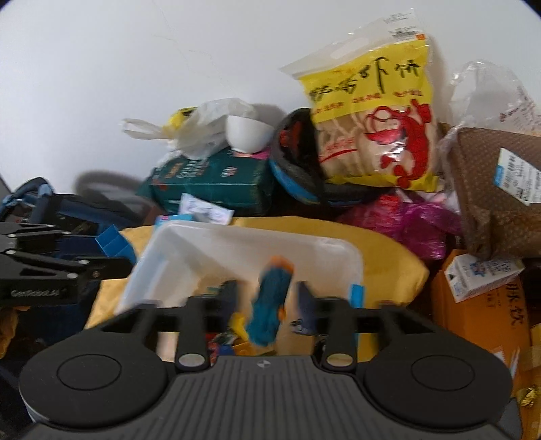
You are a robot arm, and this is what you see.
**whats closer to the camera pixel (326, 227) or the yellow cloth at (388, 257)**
the yellow cloth at (388, 257)

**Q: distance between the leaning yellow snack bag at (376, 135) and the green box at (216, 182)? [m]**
0.299 metres

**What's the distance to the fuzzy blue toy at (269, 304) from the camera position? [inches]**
5.1 inches

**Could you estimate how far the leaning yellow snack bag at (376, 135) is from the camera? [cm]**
33.5 centimetres

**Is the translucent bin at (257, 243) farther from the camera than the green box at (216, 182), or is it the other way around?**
the green box

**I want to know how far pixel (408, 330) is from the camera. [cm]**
7.2 centimetres

